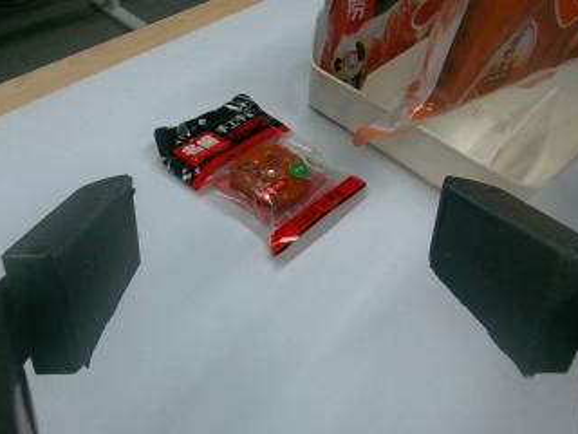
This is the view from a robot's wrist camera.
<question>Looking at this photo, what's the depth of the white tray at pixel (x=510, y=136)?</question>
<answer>about 395 mm</answer>
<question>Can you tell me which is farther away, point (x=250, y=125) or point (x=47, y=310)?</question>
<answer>point (x=250, y=125)</answer>
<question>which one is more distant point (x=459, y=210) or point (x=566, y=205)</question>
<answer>point (x=566, y=205)</answer>
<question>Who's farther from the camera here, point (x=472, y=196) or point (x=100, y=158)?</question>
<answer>point (x=100, y=158)</answer>
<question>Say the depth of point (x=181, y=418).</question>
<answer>about 215 mm</answer>
